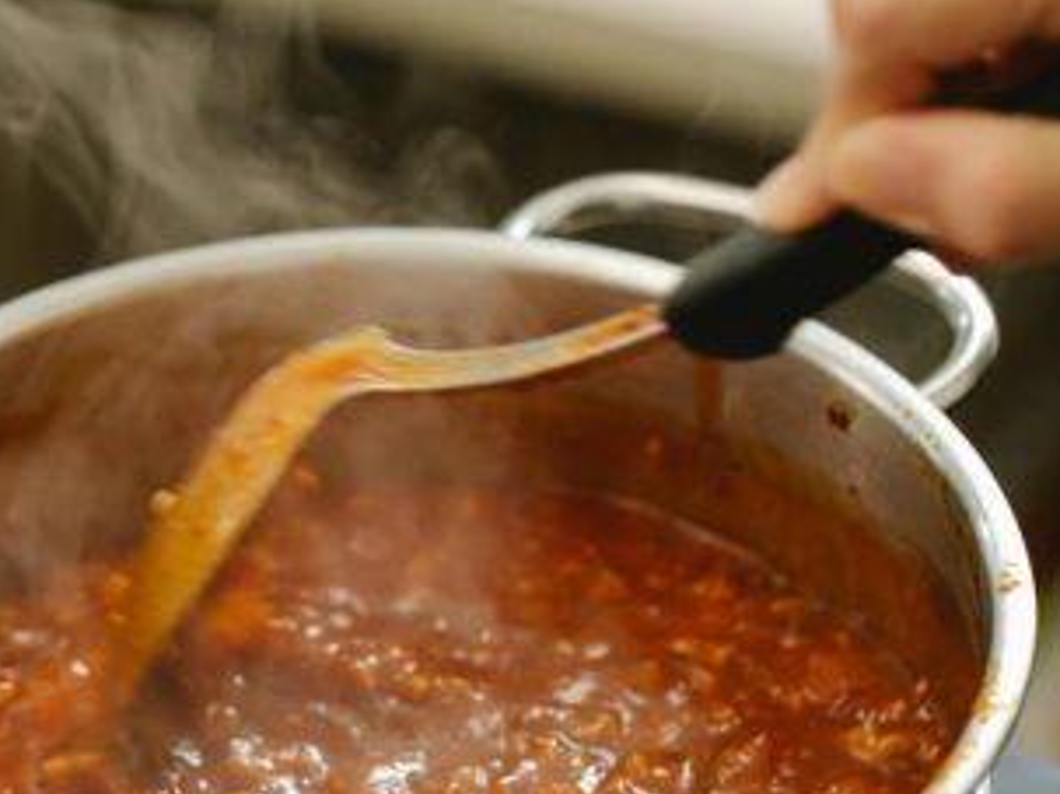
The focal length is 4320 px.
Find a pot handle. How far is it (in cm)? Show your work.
Position in the image: (736, 204)
Endpoints: (543, 190), (998, 337)
Size in the image = sqrt((998 - 543)^2 + (337 - 190)^2) = 478 px
Real size: about 9.2 cm
Distance from the camera = focal length * real size / size in the image = 4320 * 9.2 / 478 = 83.1 cm
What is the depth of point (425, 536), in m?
0.858
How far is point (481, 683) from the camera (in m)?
0.817
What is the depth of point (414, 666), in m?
0.821
